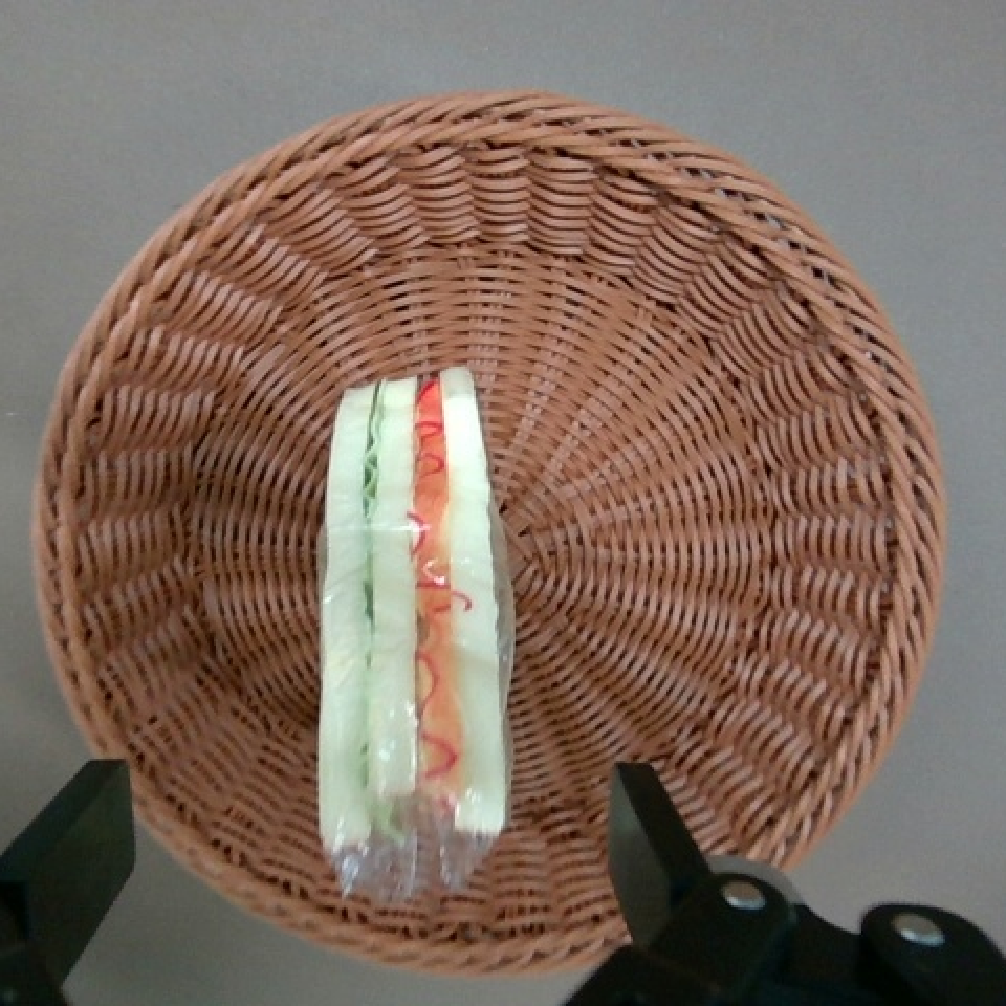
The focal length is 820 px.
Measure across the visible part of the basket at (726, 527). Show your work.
Actual size ≈ 29.1 cm
Edge pixels: (80, 725), (891, 333)
Apparent size = √((891 − 80)² + (725 − 333)²) = 901 px
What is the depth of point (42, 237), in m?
0.30
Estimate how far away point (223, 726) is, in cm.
31.2
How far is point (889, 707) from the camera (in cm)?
26.2
